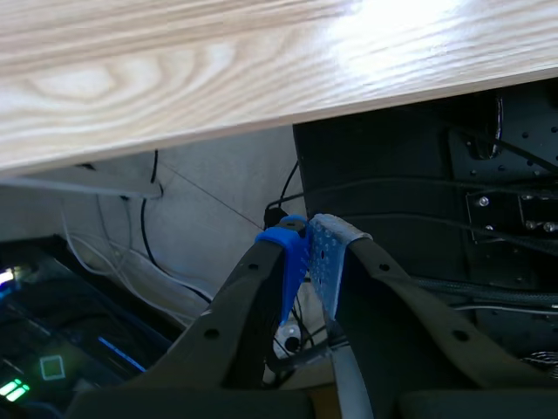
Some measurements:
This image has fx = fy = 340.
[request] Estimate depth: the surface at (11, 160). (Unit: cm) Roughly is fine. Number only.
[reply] 14
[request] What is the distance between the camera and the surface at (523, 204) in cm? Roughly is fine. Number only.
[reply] 34
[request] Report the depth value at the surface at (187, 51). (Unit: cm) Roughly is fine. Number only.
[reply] 14
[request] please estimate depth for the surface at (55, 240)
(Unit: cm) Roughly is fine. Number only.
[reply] 86
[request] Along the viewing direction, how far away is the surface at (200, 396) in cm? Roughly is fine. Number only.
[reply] 4
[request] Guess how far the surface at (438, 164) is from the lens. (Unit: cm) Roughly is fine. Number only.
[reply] 37
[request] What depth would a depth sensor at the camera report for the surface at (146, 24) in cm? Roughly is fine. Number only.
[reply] 14
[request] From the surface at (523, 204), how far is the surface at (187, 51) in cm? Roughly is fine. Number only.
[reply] 35
